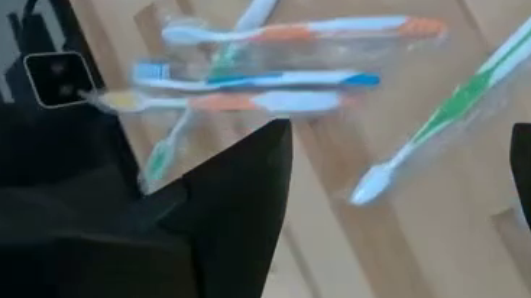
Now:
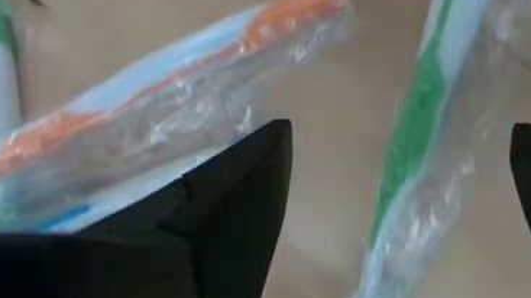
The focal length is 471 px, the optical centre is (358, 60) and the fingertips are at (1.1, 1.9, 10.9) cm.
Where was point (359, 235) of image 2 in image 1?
[401, 135]
